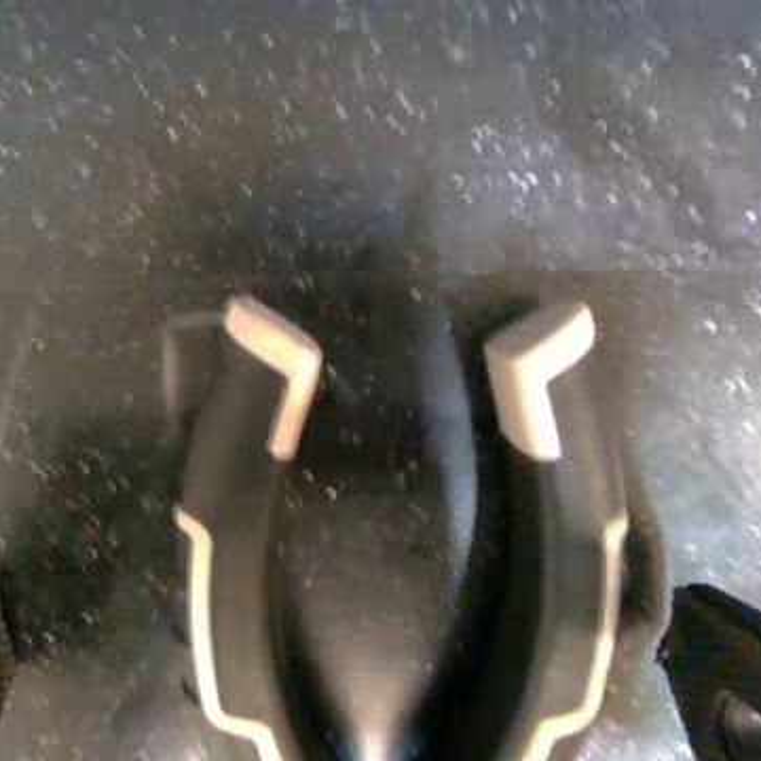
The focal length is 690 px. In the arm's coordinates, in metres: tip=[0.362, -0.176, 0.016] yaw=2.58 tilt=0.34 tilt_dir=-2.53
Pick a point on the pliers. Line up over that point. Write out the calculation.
Pliers: at (242, 487)
Going straight down, the gripper lands at: (321, 627)
Gap right in the image ≈ -0.010 m
Gap up in the image ≈ 0.026 m
Image right, in the arm's axes = (cos(yaw), sin(yaw)) = (cos(2.58), sin(2.58)) = (-0.846, 0.533)
Image up, in the arm's axes = (-sin(yaw), cos(yaw)) = (-0.533, -0.846)
Move = gap right · image right + gap up · image up = -0.010 · (-0.846, 0.533) + 0.026 · (-0.533, -0.846) = (-0.005, -0.027) m
New position = tip + move = (0.362, -0.176) + (-0.005, -0.027) = (0.357, -0.203) m
Distance to move = √((-0.005)² + (-0.027)²) = 0.027 m
Lined up to begin with (within 0.02 m)? 0.027 ≥ 0.02, so no
